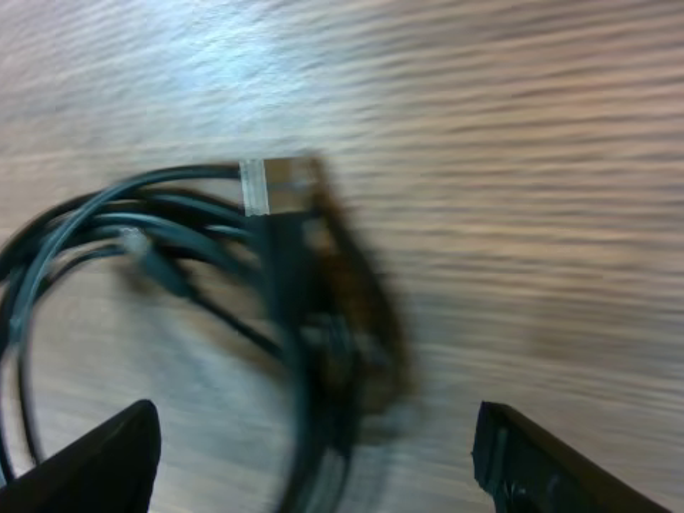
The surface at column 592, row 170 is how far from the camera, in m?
0.091 m
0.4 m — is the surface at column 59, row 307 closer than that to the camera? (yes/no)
yes
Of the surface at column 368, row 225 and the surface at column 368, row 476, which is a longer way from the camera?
the surface at column 368, row 476
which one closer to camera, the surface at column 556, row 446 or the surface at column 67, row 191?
the surface at column 556, row 446
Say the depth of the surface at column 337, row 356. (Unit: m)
0.131 m
